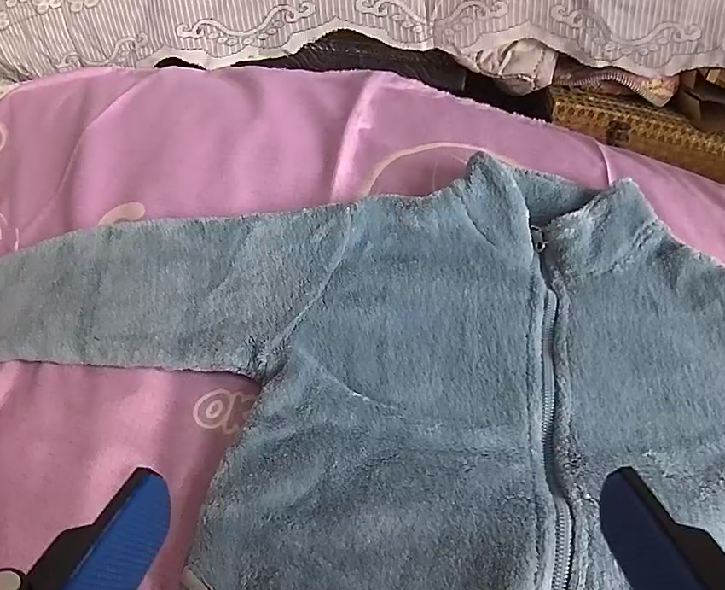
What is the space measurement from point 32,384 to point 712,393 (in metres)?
0.440

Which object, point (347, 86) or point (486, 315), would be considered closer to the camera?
point (486, 315)

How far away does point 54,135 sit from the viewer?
0.476 m

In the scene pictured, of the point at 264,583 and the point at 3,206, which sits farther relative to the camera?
the point at 3,206

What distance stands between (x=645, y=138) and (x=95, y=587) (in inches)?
25.94

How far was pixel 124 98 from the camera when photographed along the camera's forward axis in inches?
19.99

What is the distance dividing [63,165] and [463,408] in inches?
16.54

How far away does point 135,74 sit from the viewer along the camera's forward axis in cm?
56.8

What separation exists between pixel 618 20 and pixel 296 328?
48.0cm

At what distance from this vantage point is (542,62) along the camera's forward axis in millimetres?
553

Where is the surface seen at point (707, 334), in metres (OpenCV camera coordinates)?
(0.250, 0.025, 0.322)

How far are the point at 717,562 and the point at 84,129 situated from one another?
572 mm

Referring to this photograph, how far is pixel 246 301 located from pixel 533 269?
0.664 feet

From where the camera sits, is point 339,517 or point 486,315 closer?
point 339,517

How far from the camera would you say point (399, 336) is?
0.322 metres

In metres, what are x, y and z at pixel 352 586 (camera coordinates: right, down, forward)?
(-0.006, 0.132, 0.213)

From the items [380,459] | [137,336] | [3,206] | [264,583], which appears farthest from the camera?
[3,206]

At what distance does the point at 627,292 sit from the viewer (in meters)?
0.346

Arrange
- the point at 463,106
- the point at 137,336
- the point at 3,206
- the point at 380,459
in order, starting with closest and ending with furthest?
the point at 380,459 < the point at 137,336 < the point at 3,206 < the point at 463,106

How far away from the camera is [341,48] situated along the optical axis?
0.597 metres

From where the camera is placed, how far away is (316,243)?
0.369 metres

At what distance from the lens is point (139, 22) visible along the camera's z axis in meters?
0.578

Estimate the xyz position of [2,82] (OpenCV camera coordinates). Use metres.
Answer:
(-0.549, -0.332, 0.617)
